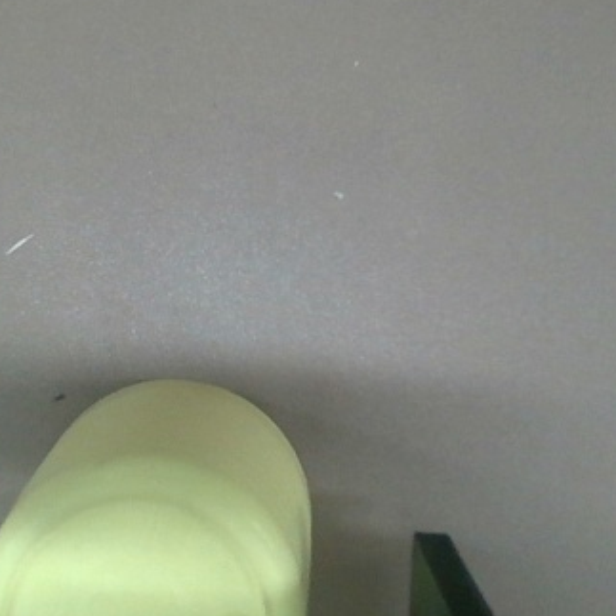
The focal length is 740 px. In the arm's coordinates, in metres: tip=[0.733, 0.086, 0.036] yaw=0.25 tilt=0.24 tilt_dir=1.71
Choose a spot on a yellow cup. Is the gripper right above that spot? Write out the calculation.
Yellow cup: at (142, 590)
Where the gripper would land: (202, 551)
Offset right in the picture ~ -0.008 m
Offset up in the picture ~ 0.005 m (measured parallel to the ground, though from here the point appears below the landing spot)
Picture right, in the arm's axes = (cos(yaw), sin(yaw)) = (cos(0.25), sin(0.25)) = (0.969, 0.247)
Picture up, in the arm's axes = (-sin(yaw), cos(yaw)) = (-0.247, 0.969)
Move = offset right * picture right + offset up * picture up = -0.008 * (0.969, 0.247) + 0.005 * (-0.247, 0.969) = (-0.009, 0.003) m
Goal = tip + move = (0.733, 0.086) + (-0.009, 0.003) = (0.724, 0.089) m
Length of the move = sqrt((-0.009)**2 + 0.003**2) = 0.009 m
Lined up (within 0.02 m)? 0.009 < 0.02, so yes
